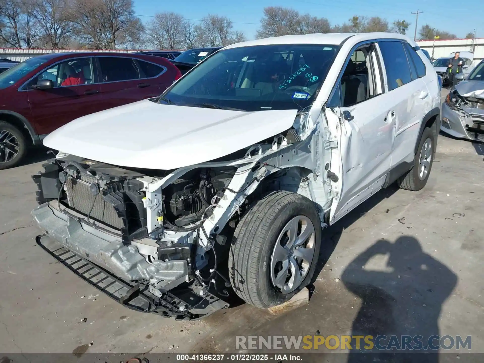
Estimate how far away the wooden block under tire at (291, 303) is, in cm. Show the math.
Opposite edges: (270, 312), (308, 290)
Actual span ≈ 34.1 cm
Span in the image = √((308 - 270)² + (312 - 290)²) = 44 px
Focal length ≈ 380 px
Depth = focal length × actual span / span in the image = 380 × 34.1 / 44 = 294.5 cm
